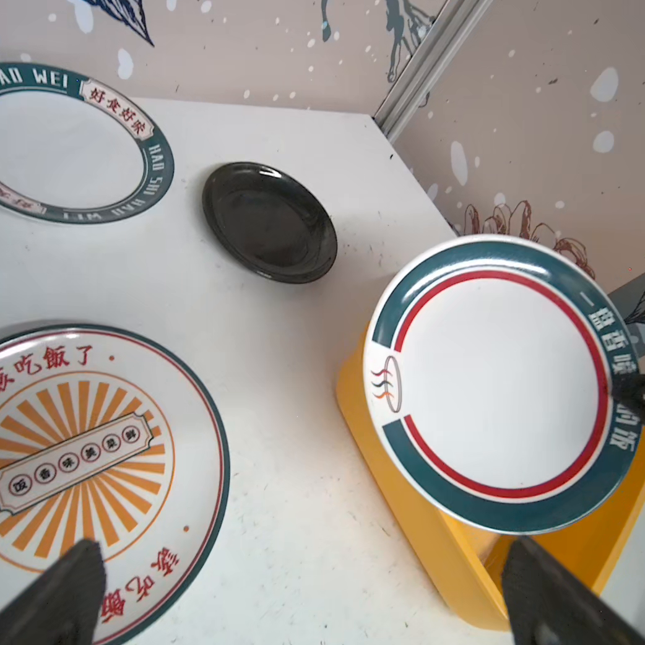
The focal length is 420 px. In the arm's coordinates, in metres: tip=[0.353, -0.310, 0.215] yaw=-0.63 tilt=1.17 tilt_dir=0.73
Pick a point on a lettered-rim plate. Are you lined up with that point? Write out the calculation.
Lettered-rim plate: at (471, 261)
Going straight down, the gripper lands at: (144, 622)
Error right in the image ≈ 0.156 m
Error up in the image ≈ 0.190 m
Image right, in the arm's axes = (cos(yaw), sin(yaw)) = (cos(-0.63), sin(-0.63)) = (0.808, -0.589)
Image up, in the arm's axes = (-sin(yaw), cos(yaw)) = (0.589, 0.808)
Move = error right × image right + error up × image up = 0.156 × (0.808, -0.589) + 0.190 × (0.589, 0.808) = (0.238, 0.062) m
Target = tip + move = (0.353, -0.310) + (0.238, 0.062) = (0.591, -0.248) m
Length of the move = √(0.238² + 0.062²) = 0.246 m
Lined up (within 0.02 m)? 0.246 ≥ 0.02, so no
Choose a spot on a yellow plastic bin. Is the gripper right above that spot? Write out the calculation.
Yellow plastic bin: at (450, 545)
Going straight down, the gripper lands at: (144, 622)
Error right in the image ≈ 0.187 m
Error up in the image ≈ 0.041 m
Image right, in the arm's axes = (cos(yaw), sin(yaw)) = (cos(-0.63), sin(-0.63)) = (0.808, -0.589)
Image up, in the arm's axes = (-sin(yaw), cos(yaw)) = (0.589, 0.808)
Move = error right × image right + error up × image up = 0.187 × (0.808, -0.589) + 0.041 × (0.589, 0.808) = (0.175, -0.077) m
Target = tip + move = (0.353, -0.310) + (0.175, -0.077) = (0.528, -0.387) m
Length of the move = √(0.175² + (-0.077)²) = 0.191 m
Lined up (within 0.02 m)? 0.191 ≥ 0.02, so no
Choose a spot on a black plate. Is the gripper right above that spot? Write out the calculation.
Black plate: at (269, 220)
Going straight down, the gripper lands at: (144, 622)
Error right in the image ≈ 0.059 m
Error up in the image ≈ 0.335 m
Image right, in the arm's axes = (cos(yaw), sin(yaw)) = (cos(-0.63), sin(-0.63)) = (0.808, -0.589)
Image up, in the arm's axes = (-sin(yaw), cos(yaw)) = (0.589, 0.808)
Move = error right × image right + error up × image up = 0.059 × (0.808, -0.589) + 0.335 × (0.589, 0.808) = (0.245, 0.236) m
Target = tip + move = (0.353, -0.310) + (0.245, 0.236) = (0.598, -0.074) m
Length of the move = √(0.245² + 0.236²) = 0.340 m
Lined up (within 0.02 m)? 0.340 ≥ 0.02, so no
